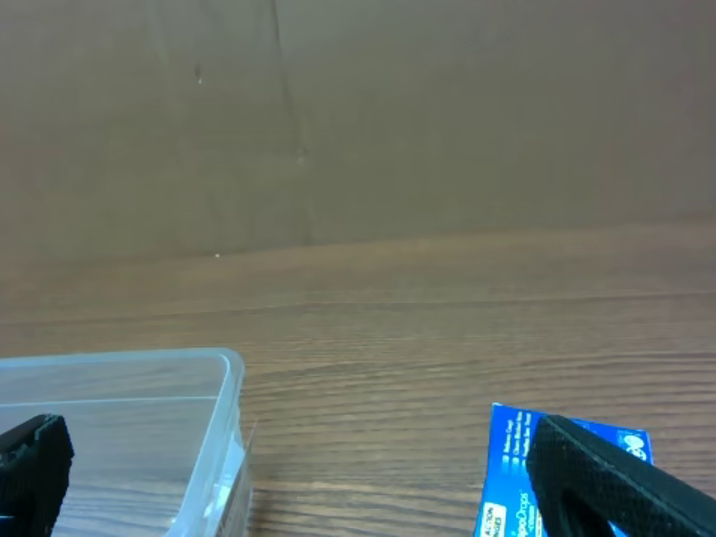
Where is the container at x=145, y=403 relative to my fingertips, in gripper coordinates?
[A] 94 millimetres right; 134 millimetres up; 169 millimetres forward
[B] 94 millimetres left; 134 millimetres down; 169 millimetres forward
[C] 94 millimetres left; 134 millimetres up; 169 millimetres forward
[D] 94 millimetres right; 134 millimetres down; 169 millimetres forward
[B]
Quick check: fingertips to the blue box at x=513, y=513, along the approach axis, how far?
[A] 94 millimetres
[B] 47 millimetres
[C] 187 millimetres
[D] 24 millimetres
[A]
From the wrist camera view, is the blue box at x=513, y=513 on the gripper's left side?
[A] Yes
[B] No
[B]
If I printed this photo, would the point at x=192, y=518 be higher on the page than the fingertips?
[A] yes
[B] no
[B]
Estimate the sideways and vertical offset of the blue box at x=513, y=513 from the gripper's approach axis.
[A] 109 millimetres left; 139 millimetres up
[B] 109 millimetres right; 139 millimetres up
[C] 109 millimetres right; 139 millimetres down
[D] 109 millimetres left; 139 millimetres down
[C]
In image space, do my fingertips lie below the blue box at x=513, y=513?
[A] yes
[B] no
[B]
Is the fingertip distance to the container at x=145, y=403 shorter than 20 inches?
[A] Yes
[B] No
[A]
